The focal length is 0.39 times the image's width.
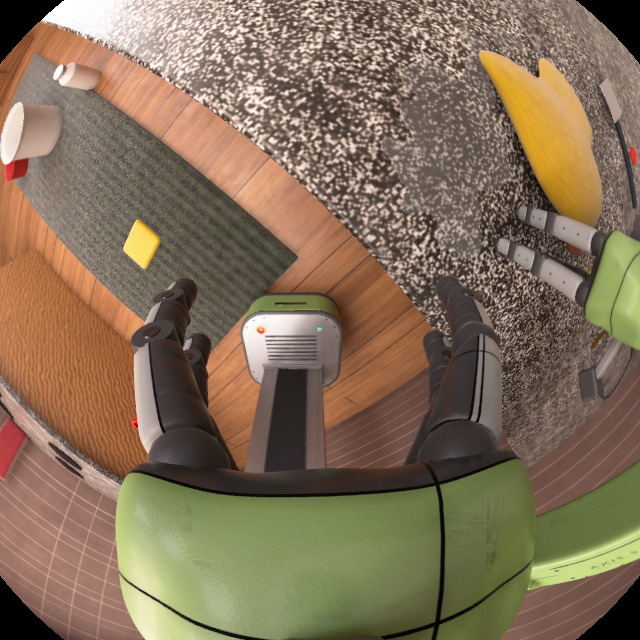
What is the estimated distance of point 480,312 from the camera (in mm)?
86

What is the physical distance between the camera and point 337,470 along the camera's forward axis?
0.037 metres

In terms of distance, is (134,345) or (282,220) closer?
(134,345)

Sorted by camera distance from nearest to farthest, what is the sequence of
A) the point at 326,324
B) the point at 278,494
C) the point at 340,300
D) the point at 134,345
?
1. the point at 278,494
2. the point at 134,345
3. the point at 326,324
4. the point at 340,300

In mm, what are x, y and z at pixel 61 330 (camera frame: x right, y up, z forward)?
(-1641, -67, 948)

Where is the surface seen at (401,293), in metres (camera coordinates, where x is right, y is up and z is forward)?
(0.430, 0.140, 1.251)

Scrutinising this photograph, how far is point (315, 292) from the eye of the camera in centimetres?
117.0

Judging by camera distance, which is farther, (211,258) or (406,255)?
(211,258)

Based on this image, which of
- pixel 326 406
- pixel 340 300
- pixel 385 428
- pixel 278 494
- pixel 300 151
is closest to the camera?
pixel 278 494

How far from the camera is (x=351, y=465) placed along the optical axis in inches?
57.18

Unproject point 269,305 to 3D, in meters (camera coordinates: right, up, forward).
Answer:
(-0.220, 0.063, 1.061)

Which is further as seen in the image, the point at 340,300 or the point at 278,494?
the point at 340,300

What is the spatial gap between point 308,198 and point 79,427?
1.676 m

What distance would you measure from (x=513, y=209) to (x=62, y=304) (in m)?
2.122

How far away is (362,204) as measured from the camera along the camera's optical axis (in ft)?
0.595

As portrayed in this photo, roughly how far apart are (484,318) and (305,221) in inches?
42.33

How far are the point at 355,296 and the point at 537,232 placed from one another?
3.520 ft

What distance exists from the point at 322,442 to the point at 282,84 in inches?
35.97

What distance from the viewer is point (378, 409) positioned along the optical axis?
5.339ft

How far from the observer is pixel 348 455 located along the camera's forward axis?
1.533m

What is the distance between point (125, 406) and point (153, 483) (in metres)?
1.648

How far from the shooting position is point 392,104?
0.136m

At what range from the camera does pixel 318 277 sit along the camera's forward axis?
1198 millimetres
